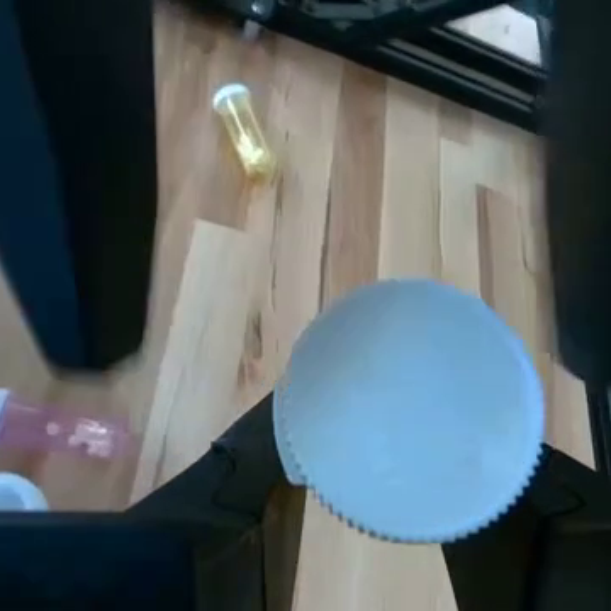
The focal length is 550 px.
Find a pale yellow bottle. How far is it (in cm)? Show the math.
Position in the image: (235, 109)
Opposite edges: (224, 86), (269, 177)
Apparent span = sqrt((269 - 224)^2 + (177 - 86)^2) = 102 px
Actual span ≈ 6.9 cm
Distance = focal length * actual span / apparent span = 550 * 6.9 / 102 = 37.2 cm
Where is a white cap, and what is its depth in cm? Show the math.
Position in the image: (411, 401)
Opposite edges: (291, 359), (536, 464)
Apparent span = sqrt((536 - 291)^2 + (464 - 359)^2) = 267 px
Actual span ≈ 2.8 cm
Distance = focal length * actual span / apparent span = 550 * 2.8 / 267 = 5.8 cm
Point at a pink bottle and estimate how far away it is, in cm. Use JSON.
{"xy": [22, 425], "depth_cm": 27.6}
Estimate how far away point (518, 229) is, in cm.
46.5
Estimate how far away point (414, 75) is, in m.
0.483
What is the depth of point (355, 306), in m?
0.062
